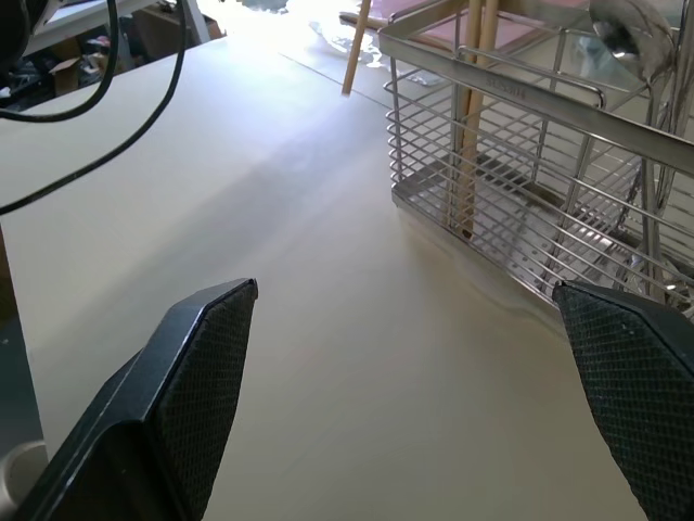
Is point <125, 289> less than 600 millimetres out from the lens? yep
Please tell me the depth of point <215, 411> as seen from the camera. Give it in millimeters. About 73 millimetres from the camera.
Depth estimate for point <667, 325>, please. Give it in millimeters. Its depth is about 69 millimetres.
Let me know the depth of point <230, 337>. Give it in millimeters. About 84 millimetres.
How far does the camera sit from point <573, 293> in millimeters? 94 millimetres, roughly.
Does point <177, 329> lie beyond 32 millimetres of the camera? yep
